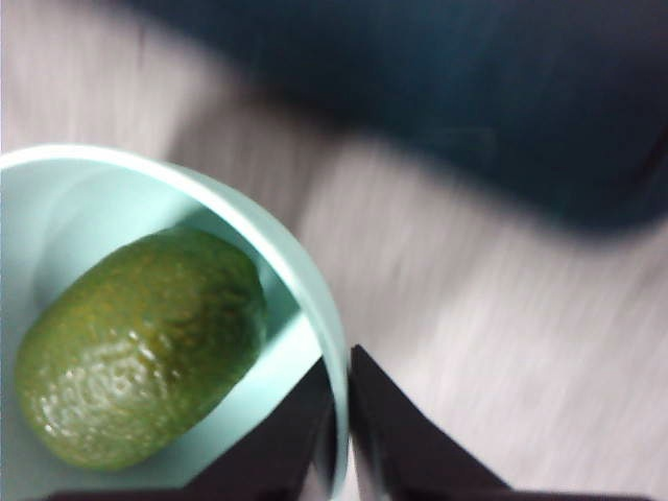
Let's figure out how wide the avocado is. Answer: 4.8 cm
